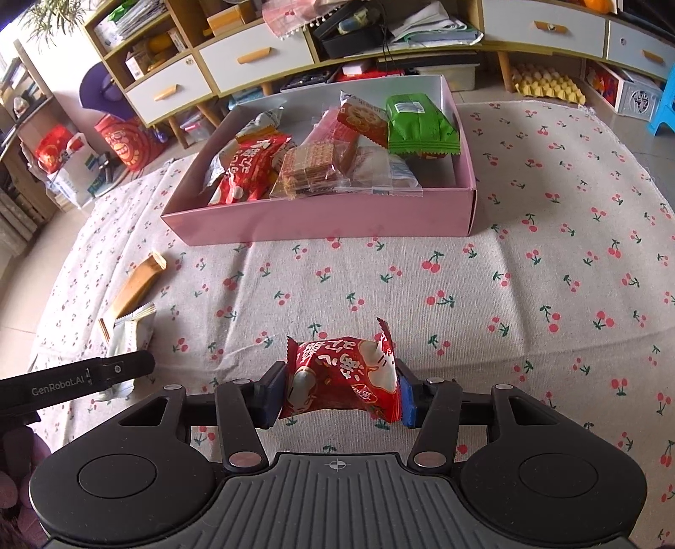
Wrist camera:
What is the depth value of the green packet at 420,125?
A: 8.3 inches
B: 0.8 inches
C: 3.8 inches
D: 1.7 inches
A
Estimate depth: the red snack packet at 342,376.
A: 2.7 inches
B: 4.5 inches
B
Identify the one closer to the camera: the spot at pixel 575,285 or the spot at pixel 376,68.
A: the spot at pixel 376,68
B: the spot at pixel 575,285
B
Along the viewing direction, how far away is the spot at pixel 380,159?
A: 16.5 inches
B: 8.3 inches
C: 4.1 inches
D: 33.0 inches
B
